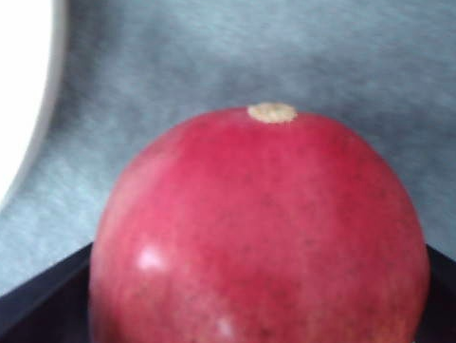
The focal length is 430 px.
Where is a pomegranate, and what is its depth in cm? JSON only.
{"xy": [259, 243], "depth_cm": 7.0}
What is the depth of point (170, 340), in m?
0.07
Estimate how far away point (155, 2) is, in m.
0.14
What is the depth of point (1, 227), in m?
0.17
